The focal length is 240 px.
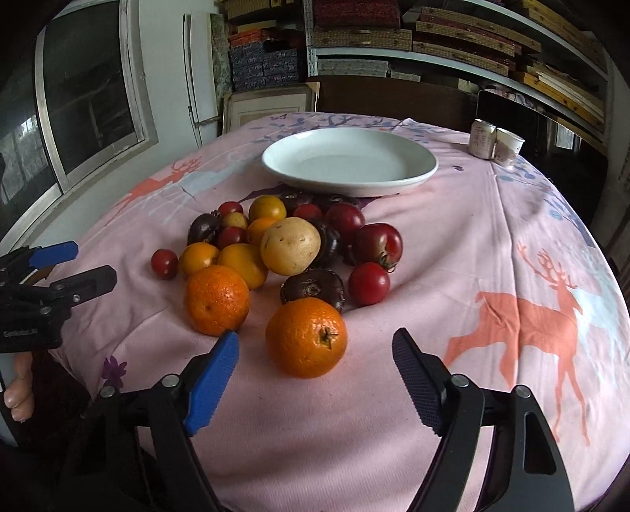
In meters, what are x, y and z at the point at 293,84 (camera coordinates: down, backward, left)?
(-1.078, -1.115, 0.139)

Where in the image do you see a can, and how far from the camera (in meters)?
(482, 138), 0.396 meters

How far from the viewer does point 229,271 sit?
152 mm

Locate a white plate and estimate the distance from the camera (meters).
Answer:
[351, 158], 0.370 meters

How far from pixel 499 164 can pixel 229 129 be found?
4.994 ft

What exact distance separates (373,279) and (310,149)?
1.049ft

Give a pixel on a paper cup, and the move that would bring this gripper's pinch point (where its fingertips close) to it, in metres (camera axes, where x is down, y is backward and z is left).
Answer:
(508, 146), offset (-0.310, -0.234, -0.429)

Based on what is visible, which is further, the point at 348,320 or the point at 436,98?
the point at 436,98

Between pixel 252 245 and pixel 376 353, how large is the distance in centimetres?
12.0

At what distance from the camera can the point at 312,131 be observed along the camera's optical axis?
402mm

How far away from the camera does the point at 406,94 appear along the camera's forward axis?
37.79 inches

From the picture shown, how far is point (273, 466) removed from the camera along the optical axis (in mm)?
90

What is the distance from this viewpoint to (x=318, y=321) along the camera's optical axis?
4.72 inches

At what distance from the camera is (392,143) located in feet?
1.235

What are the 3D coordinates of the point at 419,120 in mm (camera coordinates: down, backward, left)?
(-778, -1022, -543)

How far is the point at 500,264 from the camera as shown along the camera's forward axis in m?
0.193

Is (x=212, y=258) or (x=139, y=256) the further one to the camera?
(x=139, y=256)

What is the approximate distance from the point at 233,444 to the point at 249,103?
1633 millimetres

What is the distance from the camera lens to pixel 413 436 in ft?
0.325

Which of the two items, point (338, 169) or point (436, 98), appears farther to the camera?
point (436, 98)
